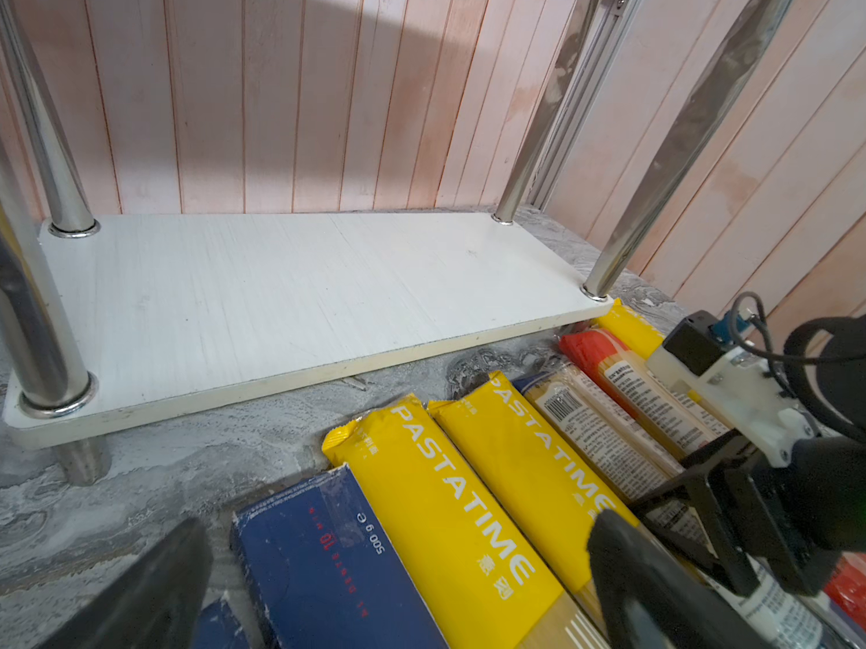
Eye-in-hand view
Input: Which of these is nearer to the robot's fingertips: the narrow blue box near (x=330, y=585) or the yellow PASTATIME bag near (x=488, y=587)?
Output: narrow blue box
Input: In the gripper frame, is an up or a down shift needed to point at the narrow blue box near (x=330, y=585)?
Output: down
